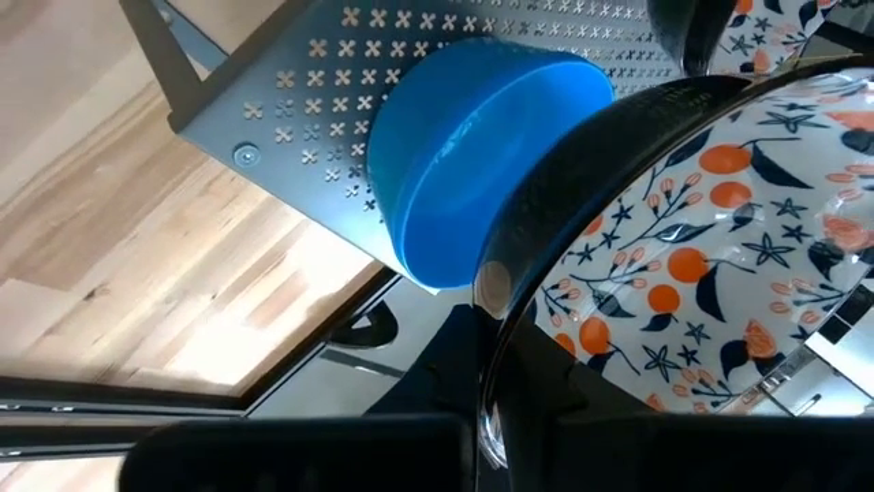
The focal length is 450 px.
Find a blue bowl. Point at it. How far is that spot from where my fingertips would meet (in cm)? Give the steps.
Where the fingertips would meet: pixel (485, 325), depth ≈ 10.9 cm
Blue bowl: pixel (447, 176), depth ≈ 23.6 cm
Ahead = object depth - fingertip depth = 23.6 - 10.9 = 12.7 cm
Right of the fingertips ≈ -0.8 cm
Down from the fingertips ≈ -5.6 cm
Distance = √(ahead² + right² + down²) = √(12.7² + (-0.8)² + (-5.6)²) = 13.9 cm
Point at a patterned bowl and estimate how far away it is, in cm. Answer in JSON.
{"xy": [697, 268], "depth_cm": 15.0}
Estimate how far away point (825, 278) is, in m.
0.14
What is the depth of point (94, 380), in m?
0.38
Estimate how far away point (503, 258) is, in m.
0.09
